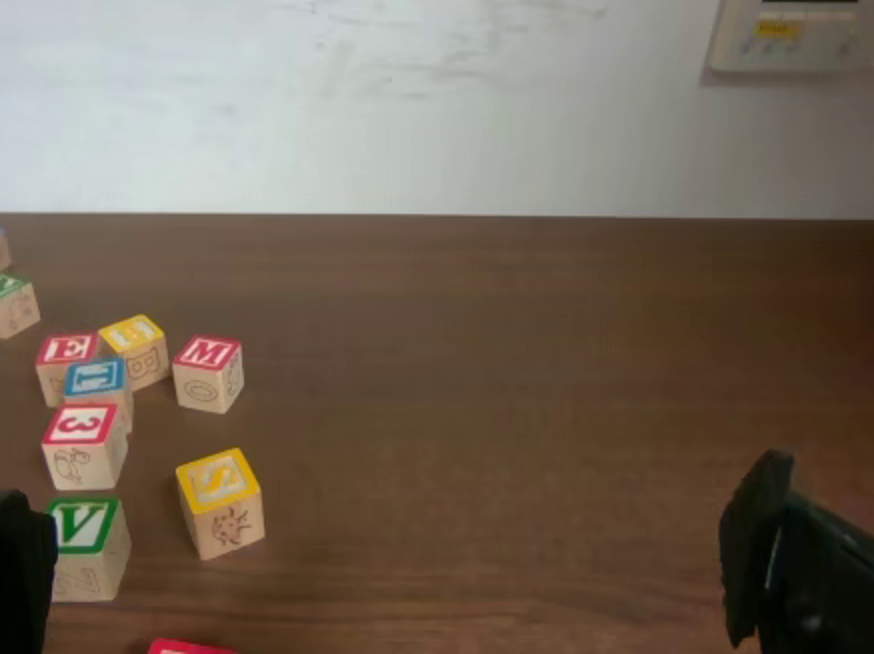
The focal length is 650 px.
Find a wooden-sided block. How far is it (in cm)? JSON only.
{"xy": [95, 545], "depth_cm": 25.9}
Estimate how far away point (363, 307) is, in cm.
48.1
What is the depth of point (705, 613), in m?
0.269
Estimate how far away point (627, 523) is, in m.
0.309
